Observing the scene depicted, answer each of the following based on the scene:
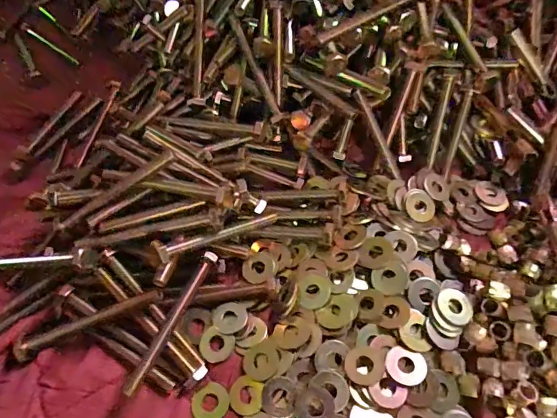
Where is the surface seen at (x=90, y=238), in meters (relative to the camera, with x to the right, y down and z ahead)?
(-0.131, 0.021, 0.291)

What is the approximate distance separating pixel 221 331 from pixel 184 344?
2.6 cm

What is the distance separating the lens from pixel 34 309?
0.951 feet

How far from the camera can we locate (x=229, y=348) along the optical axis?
0.935 ft

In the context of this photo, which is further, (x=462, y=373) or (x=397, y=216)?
(x=397, y=216)

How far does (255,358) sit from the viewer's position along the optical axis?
0.922ft

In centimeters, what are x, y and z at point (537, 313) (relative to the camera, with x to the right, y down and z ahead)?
(16.3, 6.6, 27.3)

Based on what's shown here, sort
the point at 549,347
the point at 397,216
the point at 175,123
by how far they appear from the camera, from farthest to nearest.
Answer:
the point at 175,123 → the point at 397,216 → the point at 549,347

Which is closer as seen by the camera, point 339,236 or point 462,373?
point 462,373

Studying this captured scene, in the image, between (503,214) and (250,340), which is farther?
(503,214)

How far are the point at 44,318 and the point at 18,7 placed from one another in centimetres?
41.3

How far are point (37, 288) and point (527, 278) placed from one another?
0.338m

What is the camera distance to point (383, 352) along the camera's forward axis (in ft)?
0.892

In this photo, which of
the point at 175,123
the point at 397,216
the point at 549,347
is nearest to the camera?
the point at 549,347

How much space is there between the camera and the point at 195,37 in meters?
0.388

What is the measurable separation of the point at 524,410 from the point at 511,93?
10.08 inches

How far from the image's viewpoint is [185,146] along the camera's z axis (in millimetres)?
333

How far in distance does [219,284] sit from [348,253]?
0.097m

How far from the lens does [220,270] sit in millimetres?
307

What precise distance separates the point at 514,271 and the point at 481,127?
5.38 inches

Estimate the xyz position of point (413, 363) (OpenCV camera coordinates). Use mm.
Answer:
(84, 97, 268)

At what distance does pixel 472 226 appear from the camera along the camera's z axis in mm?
341

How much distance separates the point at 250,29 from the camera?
371 millimetres
